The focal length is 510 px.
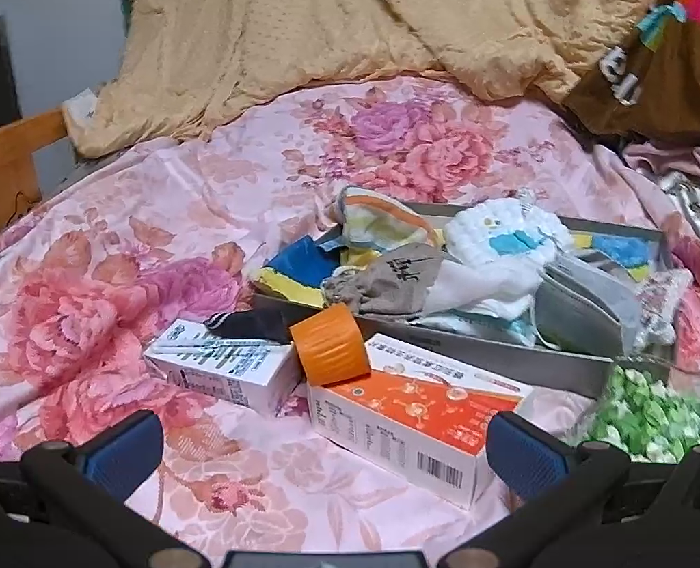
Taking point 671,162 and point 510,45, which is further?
point 510,45

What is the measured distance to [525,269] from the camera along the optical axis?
0.36 metres

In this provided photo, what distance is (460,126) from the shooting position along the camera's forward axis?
77.8 centimetres

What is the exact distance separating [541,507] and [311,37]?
3.165 feet

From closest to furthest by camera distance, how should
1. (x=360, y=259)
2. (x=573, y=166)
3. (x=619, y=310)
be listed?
1. (x=619, y=310)
2. (x=360, y=259)
3. (x=573, y=166)

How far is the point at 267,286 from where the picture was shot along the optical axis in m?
0.43

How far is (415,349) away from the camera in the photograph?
352 millimetres

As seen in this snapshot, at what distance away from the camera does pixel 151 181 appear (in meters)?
0.59

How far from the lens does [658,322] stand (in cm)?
32.3

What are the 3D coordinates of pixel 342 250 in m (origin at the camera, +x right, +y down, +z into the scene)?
(-0.008, -0.036, 0.548)

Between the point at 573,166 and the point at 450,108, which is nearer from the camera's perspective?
the point at 573,166

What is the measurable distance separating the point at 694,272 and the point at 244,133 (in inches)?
27.17

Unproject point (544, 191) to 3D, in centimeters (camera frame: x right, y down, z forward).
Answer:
(26.1, -12.4, 63.8)

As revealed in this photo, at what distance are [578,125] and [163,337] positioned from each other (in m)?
0.72

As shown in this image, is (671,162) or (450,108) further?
(450,108)

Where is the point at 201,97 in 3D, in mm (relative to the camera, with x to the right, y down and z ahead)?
(-282, -360, 900)

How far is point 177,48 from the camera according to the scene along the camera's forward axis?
101.6 centimetres

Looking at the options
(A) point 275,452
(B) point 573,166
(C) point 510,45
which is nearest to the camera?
(A) point 275,452

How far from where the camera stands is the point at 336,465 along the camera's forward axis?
30.4 cm

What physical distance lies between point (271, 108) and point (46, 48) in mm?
1026

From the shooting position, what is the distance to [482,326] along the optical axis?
0.35m

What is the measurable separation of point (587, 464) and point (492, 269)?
28.1cm

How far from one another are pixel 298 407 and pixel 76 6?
4.921ft
